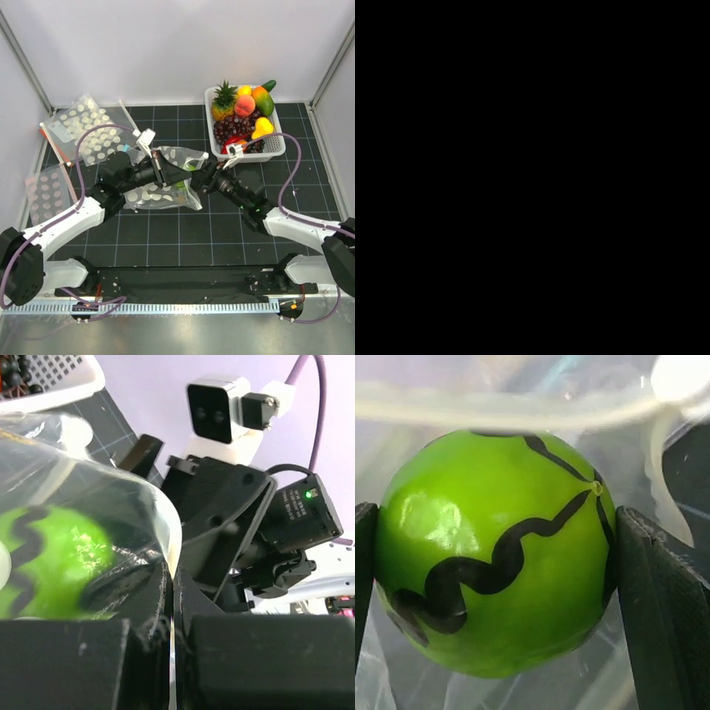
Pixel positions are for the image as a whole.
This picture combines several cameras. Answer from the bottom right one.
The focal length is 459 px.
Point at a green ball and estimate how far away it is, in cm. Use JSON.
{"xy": [491, 550], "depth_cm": 11.1}
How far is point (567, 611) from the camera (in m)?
0.12
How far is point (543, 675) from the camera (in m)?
0.34
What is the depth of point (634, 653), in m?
0.12
